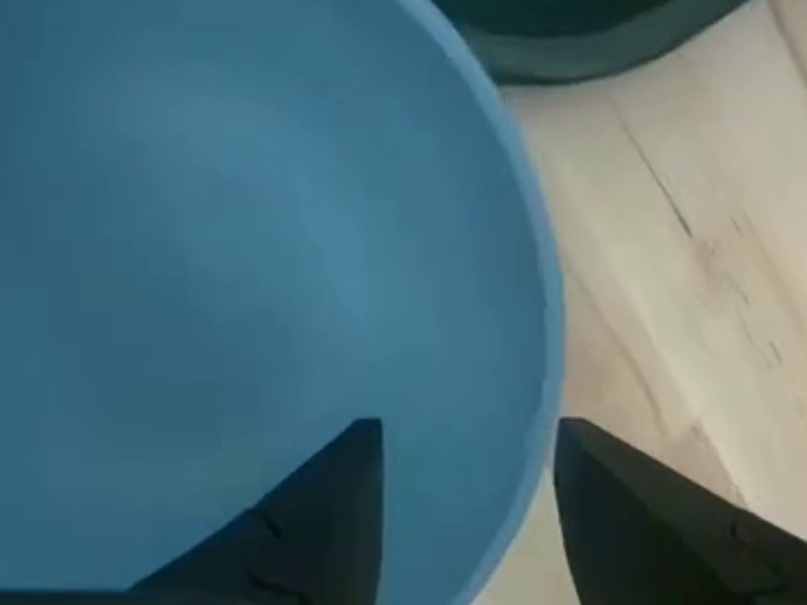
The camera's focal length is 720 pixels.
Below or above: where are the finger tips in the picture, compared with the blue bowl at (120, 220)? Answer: below
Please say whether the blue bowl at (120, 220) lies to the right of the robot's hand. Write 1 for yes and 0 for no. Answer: 0
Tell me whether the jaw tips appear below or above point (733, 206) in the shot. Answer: below
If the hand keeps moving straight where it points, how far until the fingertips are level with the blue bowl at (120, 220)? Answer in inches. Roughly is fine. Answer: 2
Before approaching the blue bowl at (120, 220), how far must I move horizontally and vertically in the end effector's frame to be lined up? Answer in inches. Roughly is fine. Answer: left by 3, up by 1
